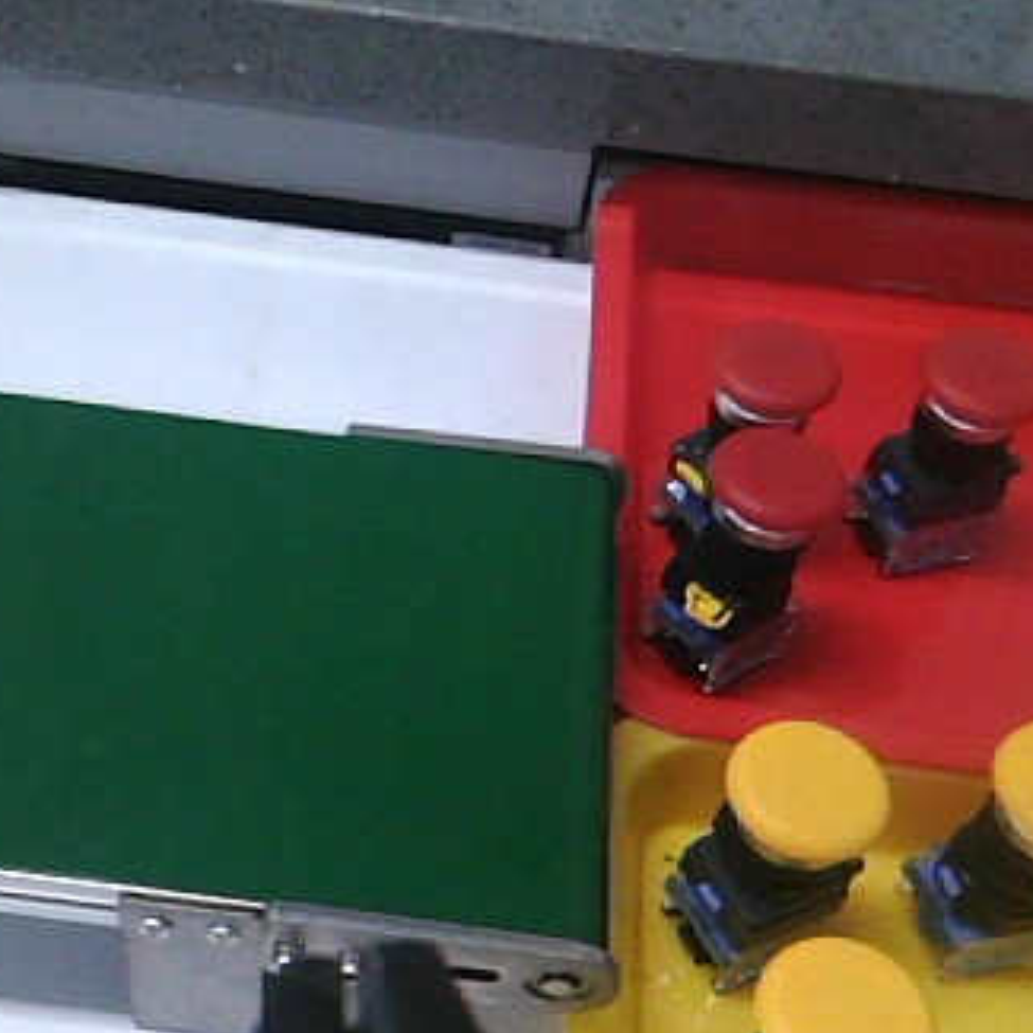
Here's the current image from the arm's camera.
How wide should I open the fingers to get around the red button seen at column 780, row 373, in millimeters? 35 millimeters
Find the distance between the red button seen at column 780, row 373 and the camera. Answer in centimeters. 45.2 centimeters
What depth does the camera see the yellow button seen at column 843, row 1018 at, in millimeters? 333 millimeters
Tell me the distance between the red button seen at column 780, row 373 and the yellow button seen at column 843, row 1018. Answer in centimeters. 19.8 centimeters
